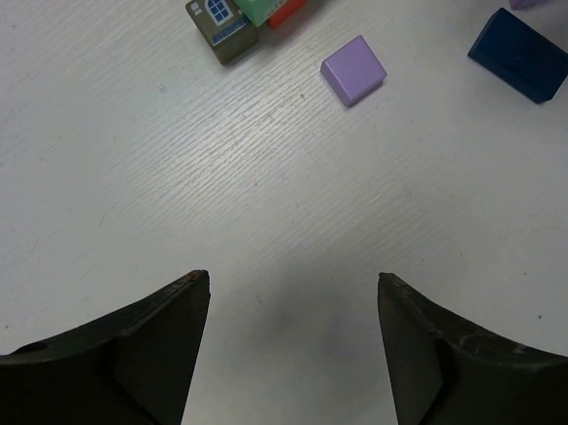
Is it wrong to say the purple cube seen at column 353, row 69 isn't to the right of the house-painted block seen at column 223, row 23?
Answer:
Yes
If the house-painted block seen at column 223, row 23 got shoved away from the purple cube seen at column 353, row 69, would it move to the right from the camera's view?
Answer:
No
